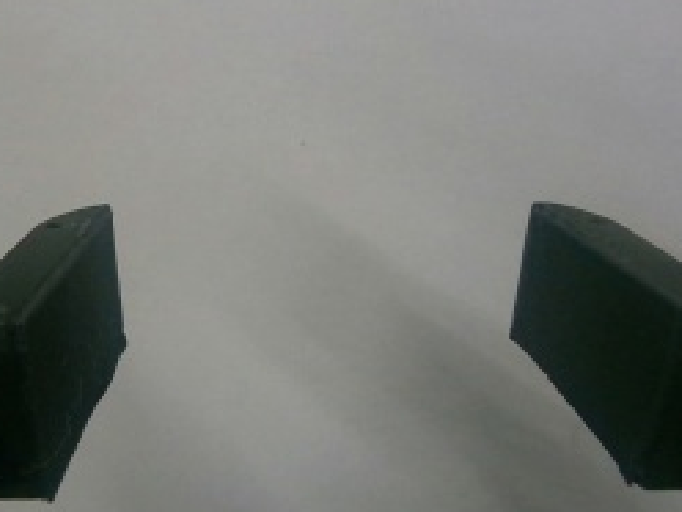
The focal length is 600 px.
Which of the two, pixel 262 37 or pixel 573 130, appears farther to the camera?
pixel 262 37

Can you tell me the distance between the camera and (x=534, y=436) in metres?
0.124

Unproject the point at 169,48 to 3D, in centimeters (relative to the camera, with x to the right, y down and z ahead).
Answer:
(-6.0, -7.2, 20.2)

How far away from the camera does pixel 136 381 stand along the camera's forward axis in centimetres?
14.4

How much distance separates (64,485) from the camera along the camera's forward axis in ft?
0.446

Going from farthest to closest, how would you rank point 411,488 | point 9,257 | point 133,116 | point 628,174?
1. point 133,116
2. point 628,174
3. point 411,488
4. point 9,257

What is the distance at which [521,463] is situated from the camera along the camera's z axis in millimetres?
121

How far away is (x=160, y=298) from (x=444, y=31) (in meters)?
0.115

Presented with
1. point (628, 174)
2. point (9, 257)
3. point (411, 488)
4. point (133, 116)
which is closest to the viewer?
point (9, 257)

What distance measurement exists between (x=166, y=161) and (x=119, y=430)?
82 mm

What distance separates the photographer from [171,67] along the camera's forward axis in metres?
0.197

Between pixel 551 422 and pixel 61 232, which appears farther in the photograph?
pixel 551 422

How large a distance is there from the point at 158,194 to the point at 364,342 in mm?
79

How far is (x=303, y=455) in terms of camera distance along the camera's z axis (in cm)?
12.8

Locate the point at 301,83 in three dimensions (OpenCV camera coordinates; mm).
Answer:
(-13, -53, 184)

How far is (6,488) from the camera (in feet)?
0.239

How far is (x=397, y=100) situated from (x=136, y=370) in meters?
0.104

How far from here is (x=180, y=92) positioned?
191 millimetres

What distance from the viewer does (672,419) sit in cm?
7.9

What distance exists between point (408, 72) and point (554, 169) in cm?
5.1

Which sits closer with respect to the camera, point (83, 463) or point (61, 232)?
point (61, 232)

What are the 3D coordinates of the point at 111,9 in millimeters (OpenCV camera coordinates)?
(-87, -93, 217)

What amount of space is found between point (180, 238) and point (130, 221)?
19 millimetres
